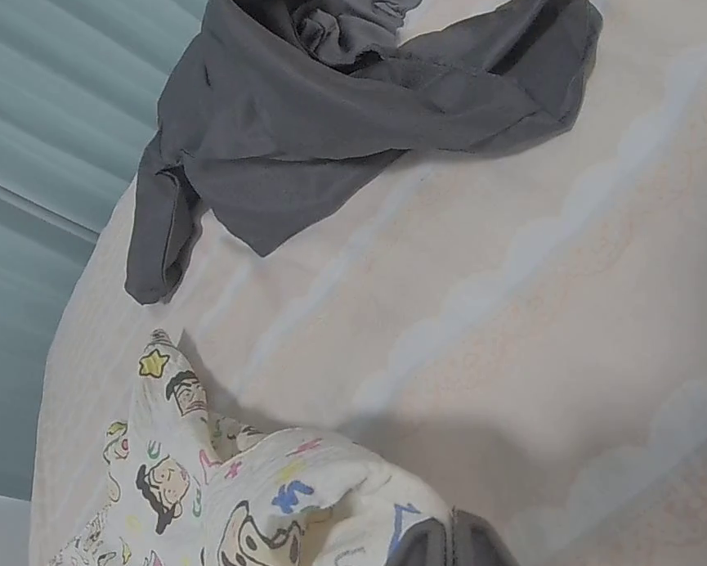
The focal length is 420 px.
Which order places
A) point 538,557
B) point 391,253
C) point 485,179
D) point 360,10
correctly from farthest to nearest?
point 360,10
point 391,253
point 485,179
point 538,557

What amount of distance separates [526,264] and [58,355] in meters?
1.243

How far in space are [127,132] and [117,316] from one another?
3.088 feet

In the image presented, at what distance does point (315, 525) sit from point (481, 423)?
0.206 feet

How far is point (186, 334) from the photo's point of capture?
1.120 ft

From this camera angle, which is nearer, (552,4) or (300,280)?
(552,4)

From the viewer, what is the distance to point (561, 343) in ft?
0.385

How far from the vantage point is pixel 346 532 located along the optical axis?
117 millimetres

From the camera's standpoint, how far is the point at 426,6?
0.933ft

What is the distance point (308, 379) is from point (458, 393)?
8.5cm

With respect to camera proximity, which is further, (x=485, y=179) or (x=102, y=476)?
(x=102, y=476)

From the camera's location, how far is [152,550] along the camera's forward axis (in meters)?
0.227

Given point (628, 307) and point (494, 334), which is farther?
point (494, 334)

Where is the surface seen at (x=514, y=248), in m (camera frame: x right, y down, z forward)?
(0.057, -0.013, 0.143)

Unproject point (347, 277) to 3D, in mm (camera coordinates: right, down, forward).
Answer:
(-3, -3, 208)

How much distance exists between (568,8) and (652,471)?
19.6 centimetres

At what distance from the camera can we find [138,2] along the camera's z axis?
1.071 meters

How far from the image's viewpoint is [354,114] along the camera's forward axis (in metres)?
0.164

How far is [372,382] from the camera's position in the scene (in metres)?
0.169

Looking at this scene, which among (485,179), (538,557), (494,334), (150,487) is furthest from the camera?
(150,487)

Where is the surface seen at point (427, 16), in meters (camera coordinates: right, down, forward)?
(0.047, -0.193, 0.275)

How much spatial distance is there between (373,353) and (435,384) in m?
0.036

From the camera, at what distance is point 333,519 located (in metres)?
0.121
